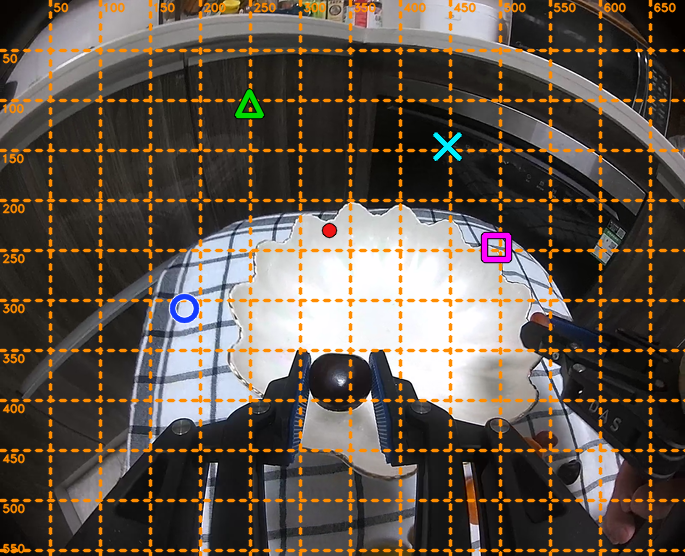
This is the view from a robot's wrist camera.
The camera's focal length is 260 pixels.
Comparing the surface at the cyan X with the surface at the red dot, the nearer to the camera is the surface at the red dot.
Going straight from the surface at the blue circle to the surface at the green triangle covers 34.3cm.
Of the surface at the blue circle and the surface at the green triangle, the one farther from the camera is the surface at the green triangle.
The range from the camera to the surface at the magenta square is 36.3cm.
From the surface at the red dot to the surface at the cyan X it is 35.8cm.
